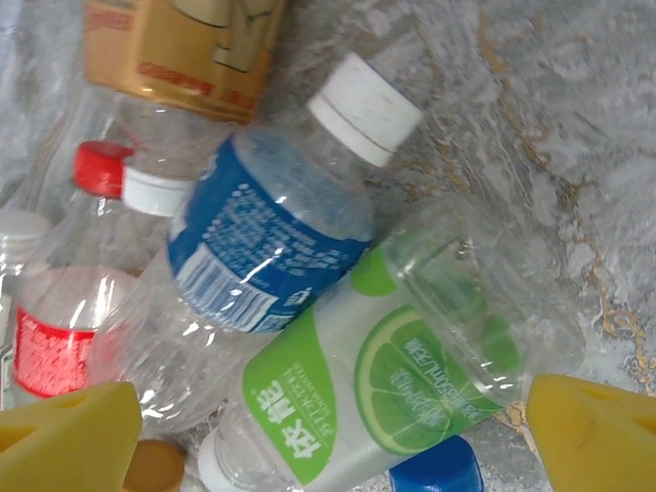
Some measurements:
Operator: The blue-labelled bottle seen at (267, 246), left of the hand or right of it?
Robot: left
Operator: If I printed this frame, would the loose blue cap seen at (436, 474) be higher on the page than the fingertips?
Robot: nope
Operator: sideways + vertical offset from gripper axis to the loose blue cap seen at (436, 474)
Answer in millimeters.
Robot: 32 millimeters to the right and 45 millimeters down
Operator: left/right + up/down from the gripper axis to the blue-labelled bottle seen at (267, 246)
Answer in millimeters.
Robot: 19 millimeters to the left and 23 millimeters up
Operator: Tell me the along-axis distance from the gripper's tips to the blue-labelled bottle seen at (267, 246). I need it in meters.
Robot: roughly 0.04 meters
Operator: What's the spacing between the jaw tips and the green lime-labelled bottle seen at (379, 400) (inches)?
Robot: roughly 1 inch
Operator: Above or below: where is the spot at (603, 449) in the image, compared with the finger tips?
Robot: below
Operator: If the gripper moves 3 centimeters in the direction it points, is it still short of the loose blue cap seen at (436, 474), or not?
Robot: nope
